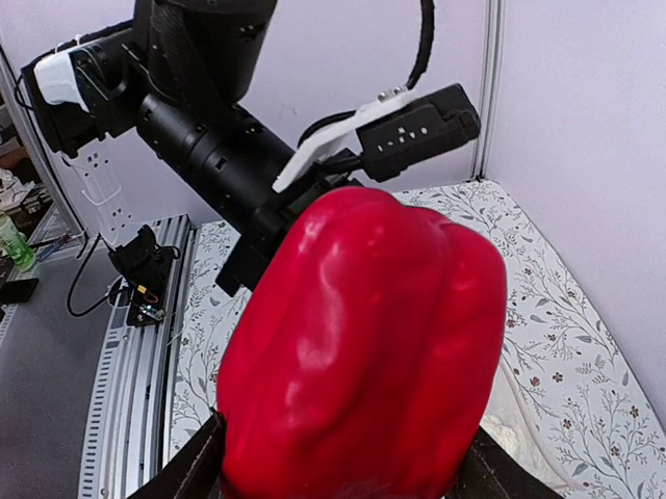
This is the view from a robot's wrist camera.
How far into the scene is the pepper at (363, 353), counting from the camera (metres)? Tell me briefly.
I'd say 0.061 m.
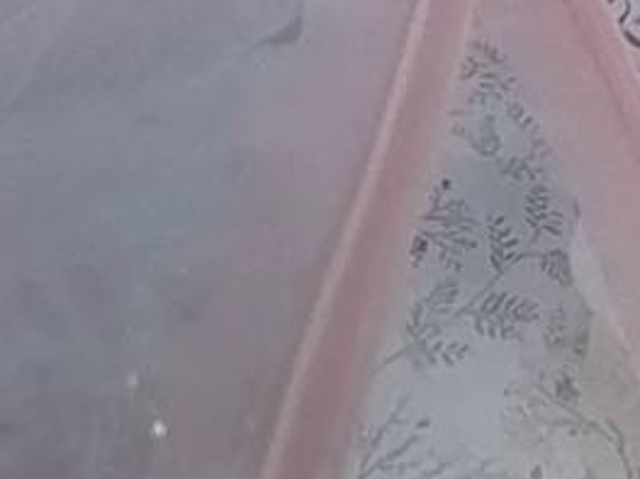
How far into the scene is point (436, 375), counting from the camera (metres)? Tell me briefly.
I'd say 0.411 m.
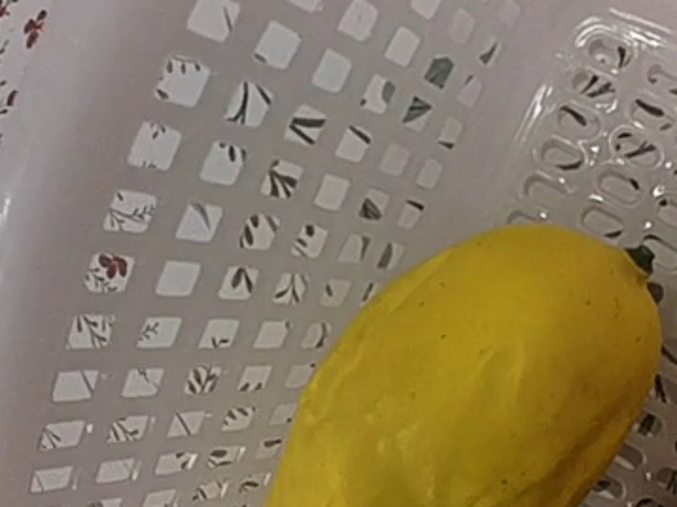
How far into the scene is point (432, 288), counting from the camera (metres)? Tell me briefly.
I'd say 0.114 m.
